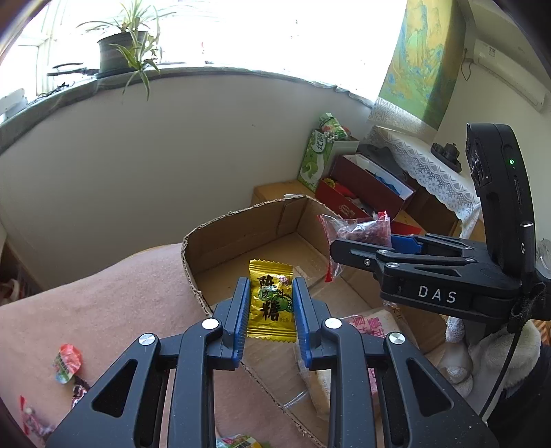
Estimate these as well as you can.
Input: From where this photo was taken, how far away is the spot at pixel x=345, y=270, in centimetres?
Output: 24.4cm.
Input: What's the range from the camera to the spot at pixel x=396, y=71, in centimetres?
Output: 69.0cm.
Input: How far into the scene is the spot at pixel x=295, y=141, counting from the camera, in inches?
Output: 30.0in.
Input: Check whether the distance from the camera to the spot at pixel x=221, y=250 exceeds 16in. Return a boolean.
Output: False
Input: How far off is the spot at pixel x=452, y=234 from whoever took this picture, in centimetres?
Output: 94.6cm.
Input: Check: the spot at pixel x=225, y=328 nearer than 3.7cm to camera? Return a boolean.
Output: False
